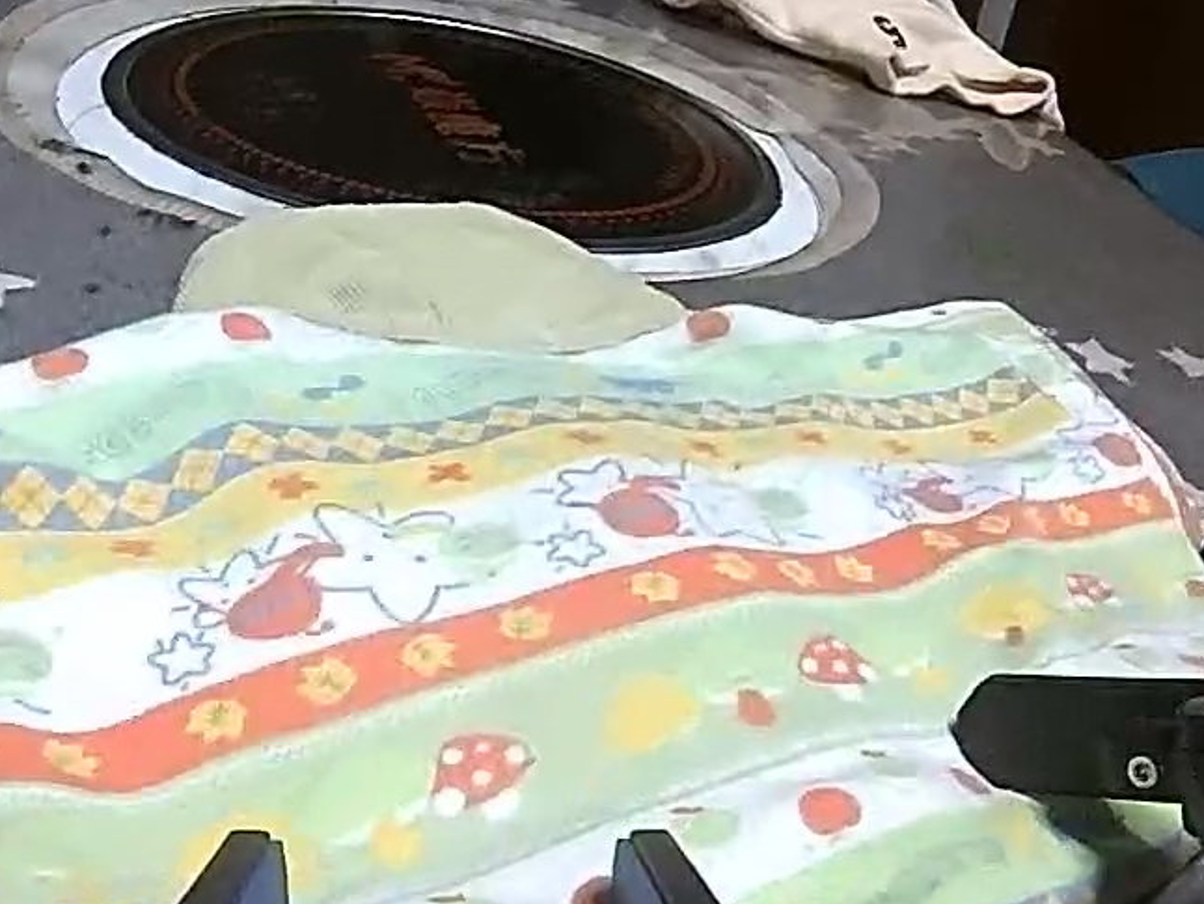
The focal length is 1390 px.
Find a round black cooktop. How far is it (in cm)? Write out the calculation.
Location: (289, 103)
Opposite edges: (107, 72), (776, 174)
Size in the image = sqrt((776 - 107)^2 + (174 - 72)^2) = 677 px
Physical size ≈ 23.8 cm
Distance from the camera = focal length * physical size / size in the image = 1390 * 23.8 / 677 = 48.9 cm
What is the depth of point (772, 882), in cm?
17.0
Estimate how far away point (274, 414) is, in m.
0.23
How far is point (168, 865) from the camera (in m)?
0.16
